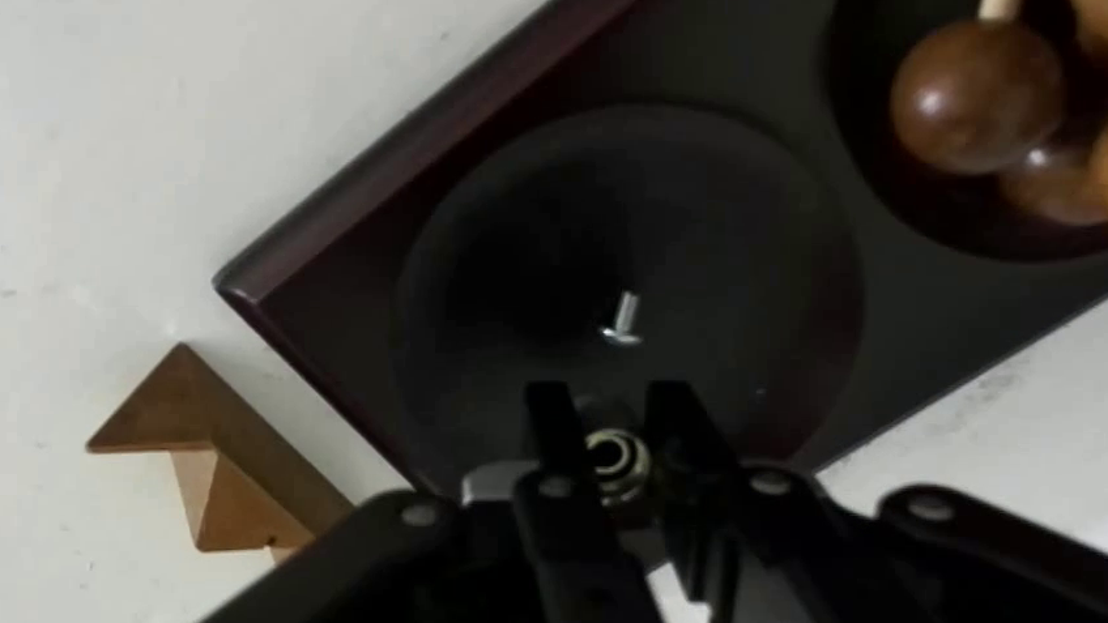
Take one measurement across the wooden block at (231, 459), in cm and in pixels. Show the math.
Physical size ≈ 2.4 cm
Edge pixels: (185, 508), (267, 423)
Apparent size = sqrt((267 - 185)^2 + (508 - 423)^2) = 118 px
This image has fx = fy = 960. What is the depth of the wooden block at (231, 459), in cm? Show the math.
Distance = focal length * physical size / apparent size = 960 * 2.4 / 118 = 19.5 cm
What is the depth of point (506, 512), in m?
0.13
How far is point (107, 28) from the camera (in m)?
0.17
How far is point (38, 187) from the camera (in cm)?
18.1
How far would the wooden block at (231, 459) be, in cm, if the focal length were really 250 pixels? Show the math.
Distance = focal length * physical size / apparent size = 250 * 2.4 / 118 = 5.1 cm
